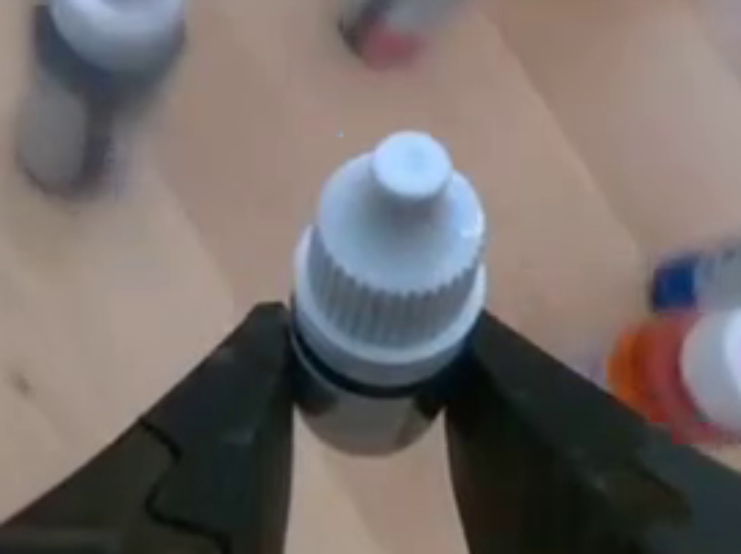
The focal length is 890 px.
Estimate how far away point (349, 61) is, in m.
0.30
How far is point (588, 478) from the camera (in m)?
0.07
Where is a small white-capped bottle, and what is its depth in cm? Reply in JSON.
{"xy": [388, 256], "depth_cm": 8.4}
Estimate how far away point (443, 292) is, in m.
0.08
